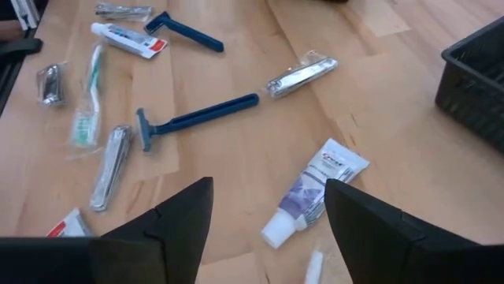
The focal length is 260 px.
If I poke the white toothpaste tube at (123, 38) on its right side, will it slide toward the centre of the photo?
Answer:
no
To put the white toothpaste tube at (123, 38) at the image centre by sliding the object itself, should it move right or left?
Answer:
right
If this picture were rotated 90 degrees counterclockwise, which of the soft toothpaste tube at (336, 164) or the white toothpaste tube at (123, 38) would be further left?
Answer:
the white toothpaste tube
